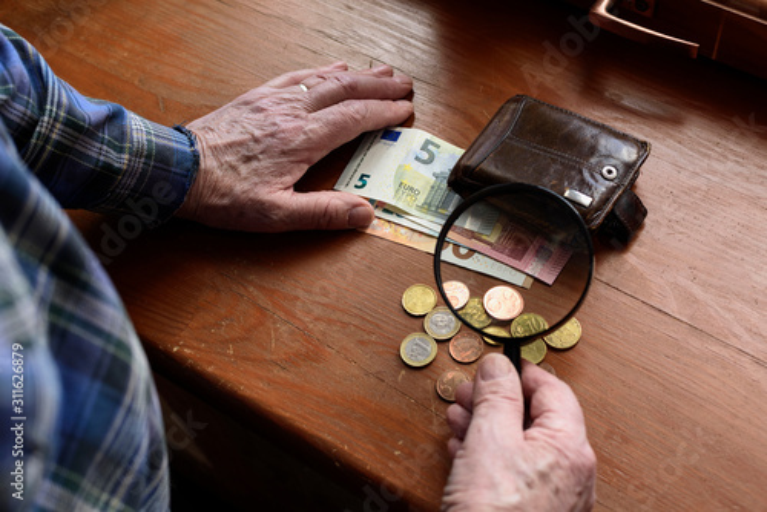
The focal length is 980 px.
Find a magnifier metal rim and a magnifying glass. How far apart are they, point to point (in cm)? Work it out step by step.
Magnifier metal rim: pixel (500, 192), depth: about 56.0 cm
Magnifying glass: pixel (514, 264), depth: about 57.7 cm
Gap across the image: about 4.3 cm
Depth gap = 57.7 - 56.0 = 1.7 cm
Distance = sqrt(gap across the image^2 + depth gap^2) = sqrt(4.3^2 + 1.7^2) = 4.6 cm
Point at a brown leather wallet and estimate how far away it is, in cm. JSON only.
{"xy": [560, 163], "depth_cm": 58.9}
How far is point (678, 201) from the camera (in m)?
0.61
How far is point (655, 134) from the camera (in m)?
0.64
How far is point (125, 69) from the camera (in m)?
0.70
